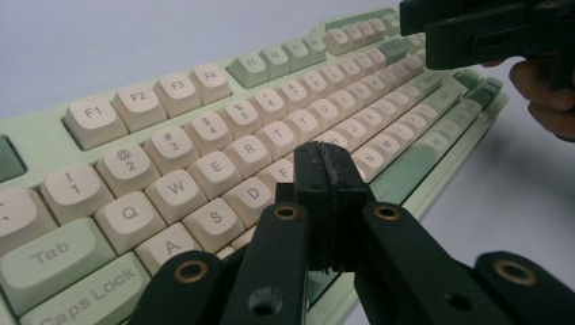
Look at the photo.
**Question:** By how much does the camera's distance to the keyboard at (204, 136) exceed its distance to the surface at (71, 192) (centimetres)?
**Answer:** 3.1cm

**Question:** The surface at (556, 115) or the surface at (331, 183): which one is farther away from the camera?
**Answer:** the surface at (556, 115)

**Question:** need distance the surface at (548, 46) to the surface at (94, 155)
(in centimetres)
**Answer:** 21.4cm

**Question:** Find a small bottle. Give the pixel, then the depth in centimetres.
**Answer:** No small bottle in view, so I can't say.

